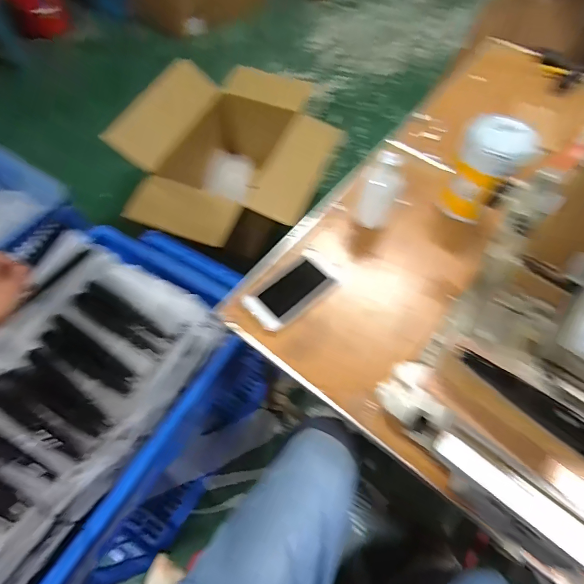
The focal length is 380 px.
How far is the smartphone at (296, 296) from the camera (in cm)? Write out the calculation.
Edges: (254, 316), (327, 263)
Physical span across the line of sight ~ 14.9 cm
Apparent span = sqrt((327 - 254)**2 + (316 - 263)**2) = 90 px
Distance from the camera = focal length * physical span / apparent span = 380 * 14.9 / 90 = 62.9 cm
